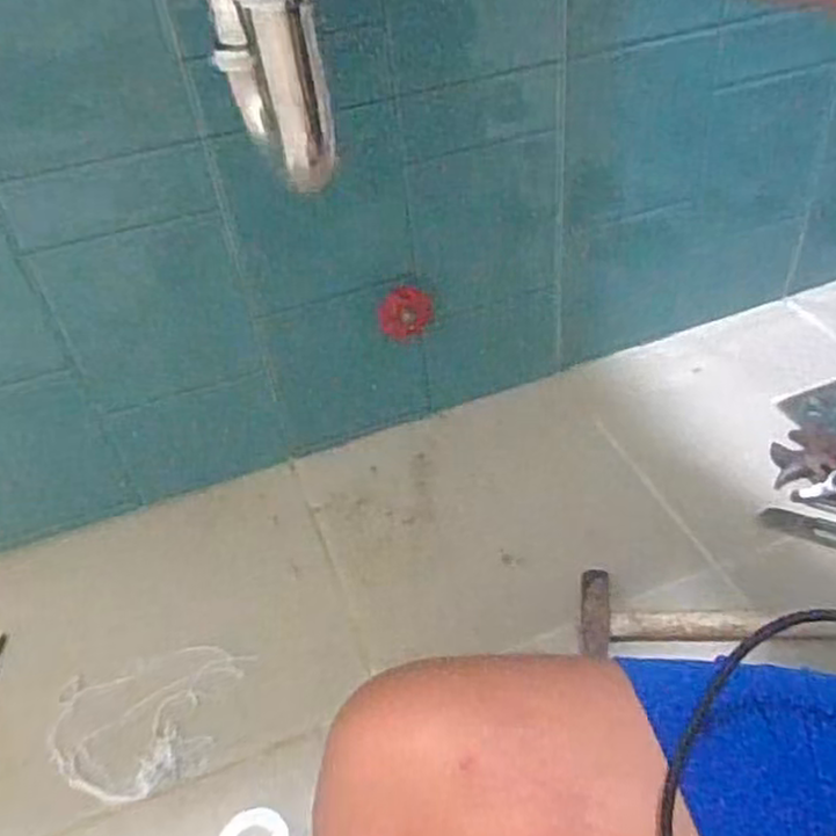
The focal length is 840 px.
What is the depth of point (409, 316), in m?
0.79
